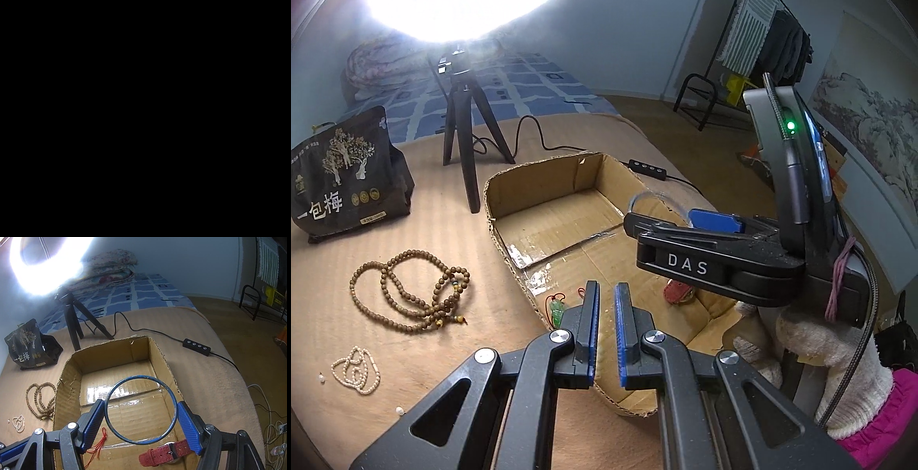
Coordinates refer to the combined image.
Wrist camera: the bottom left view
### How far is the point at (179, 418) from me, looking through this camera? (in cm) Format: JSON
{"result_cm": 10.0}

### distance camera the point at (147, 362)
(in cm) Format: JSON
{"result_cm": 26.1}

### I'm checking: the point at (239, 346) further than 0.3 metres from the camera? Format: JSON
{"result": true}

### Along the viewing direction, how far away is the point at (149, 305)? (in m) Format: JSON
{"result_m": 0.508}

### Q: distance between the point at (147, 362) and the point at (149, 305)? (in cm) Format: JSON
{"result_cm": 33.3}

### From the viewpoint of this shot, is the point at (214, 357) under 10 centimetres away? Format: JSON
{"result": false}

